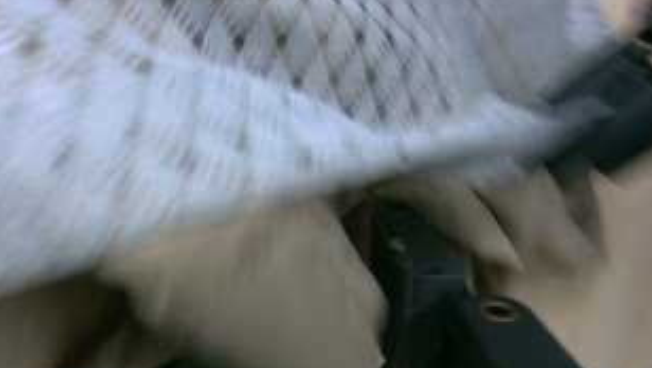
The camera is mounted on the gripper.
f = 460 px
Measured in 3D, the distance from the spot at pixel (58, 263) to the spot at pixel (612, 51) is 13.1 cm.
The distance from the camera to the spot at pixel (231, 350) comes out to 6.2 cm.
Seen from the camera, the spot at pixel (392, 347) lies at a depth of 7.8 cm.
